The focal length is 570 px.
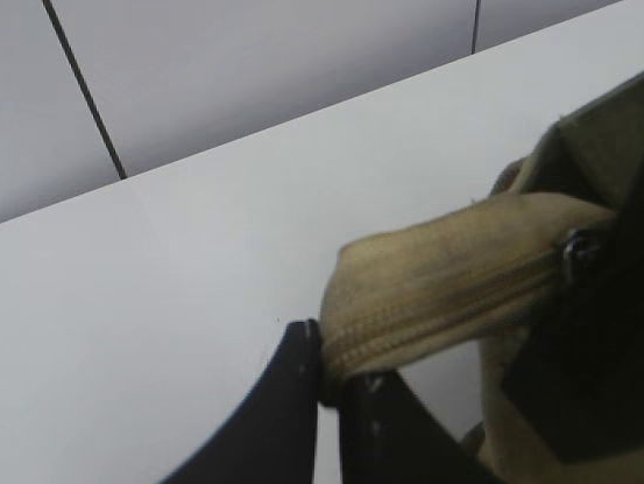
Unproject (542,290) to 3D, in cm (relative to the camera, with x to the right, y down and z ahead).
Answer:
(3.9, 0.9, 10.3)

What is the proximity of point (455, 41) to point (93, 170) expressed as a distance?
0.371 m

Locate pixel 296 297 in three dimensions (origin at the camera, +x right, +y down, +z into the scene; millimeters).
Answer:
(-16, 35, 361)

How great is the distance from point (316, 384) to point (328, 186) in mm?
340

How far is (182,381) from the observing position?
330 millimetres

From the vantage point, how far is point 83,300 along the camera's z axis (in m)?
0.379

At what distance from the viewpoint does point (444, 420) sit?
298 mm

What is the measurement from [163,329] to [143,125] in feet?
0.630

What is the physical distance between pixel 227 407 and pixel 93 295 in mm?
130

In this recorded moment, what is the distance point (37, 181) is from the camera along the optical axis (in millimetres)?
449

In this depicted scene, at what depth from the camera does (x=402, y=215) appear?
40.0 centimetres

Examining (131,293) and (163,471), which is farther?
(131,293)

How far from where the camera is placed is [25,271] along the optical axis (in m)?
0.403

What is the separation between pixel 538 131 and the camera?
446 millimetres

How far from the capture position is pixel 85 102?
0.431m

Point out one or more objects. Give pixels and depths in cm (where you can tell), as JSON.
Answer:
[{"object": "grey wall", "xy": [236, 46], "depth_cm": 46.8}, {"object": "zipper", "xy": [447, 295]}]

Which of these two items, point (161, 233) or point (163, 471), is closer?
point (163, 471)
